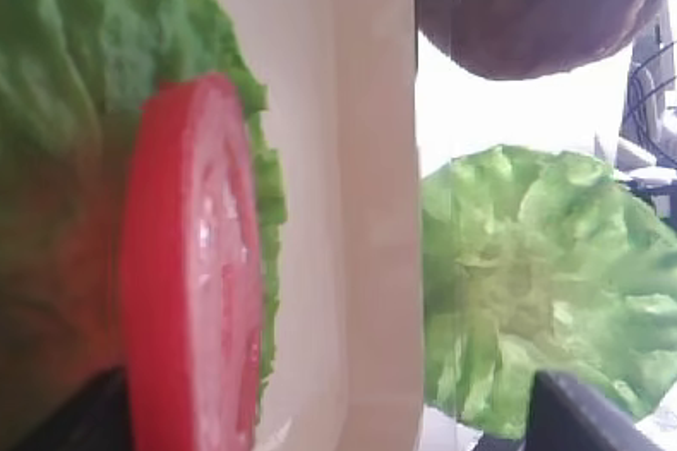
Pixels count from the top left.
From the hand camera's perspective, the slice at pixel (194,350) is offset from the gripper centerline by 19 mm up.
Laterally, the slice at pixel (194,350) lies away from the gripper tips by 17 mm left.
